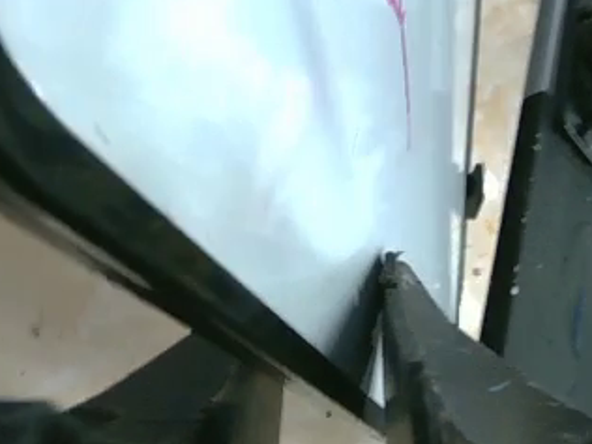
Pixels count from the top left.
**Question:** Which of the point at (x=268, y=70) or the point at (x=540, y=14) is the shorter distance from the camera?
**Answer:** the point at (x=268, y=70)

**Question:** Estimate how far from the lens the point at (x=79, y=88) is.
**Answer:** 6.8 centimeters

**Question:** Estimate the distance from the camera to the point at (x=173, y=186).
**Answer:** 8.2 centimeters

